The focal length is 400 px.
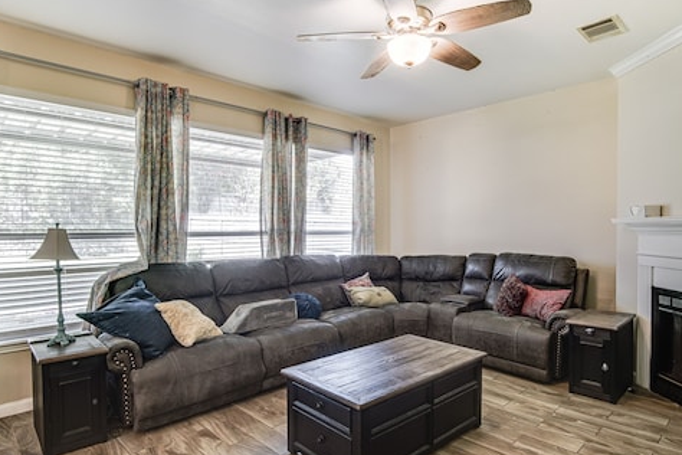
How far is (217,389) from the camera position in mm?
2933

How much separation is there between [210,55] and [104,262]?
77.0 inches

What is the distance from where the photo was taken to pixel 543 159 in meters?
4.40

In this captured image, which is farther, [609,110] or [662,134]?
[609,110]

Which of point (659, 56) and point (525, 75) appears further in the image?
point (525, 75)

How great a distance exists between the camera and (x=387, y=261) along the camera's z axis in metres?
5.21

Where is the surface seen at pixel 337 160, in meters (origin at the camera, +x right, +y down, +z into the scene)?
(-0.04, -0.87, 5.27)

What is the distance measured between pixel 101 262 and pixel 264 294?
1.43 meters

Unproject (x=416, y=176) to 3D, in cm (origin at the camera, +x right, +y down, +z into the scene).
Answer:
(107, -72, 567)

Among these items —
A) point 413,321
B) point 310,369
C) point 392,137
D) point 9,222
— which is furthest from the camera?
point 392,137

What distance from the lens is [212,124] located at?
403 centimetres

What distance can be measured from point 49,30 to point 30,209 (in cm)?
134

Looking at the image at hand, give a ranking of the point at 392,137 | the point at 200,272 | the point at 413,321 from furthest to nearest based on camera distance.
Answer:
the point at 392,137
the point at 413,321
the point at 200,272

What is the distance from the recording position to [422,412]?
2.30m

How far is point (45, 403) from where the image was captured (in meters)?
2.38

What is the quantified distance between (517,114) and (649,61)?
1450 mm

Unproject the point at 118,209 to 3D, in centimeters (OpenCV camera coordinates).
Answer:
(-187, -15, 344)

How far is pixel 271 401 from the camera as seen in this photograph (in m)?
3.17

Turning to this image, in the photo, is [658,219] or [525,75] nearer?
[658,219]

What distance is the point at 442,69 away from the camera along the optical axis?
3712mm

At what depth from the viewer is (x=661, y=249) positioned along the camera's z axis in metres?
3.14

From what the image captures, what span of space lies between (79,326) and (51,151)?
1.37 meters

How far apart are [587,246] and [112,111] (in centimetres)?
461
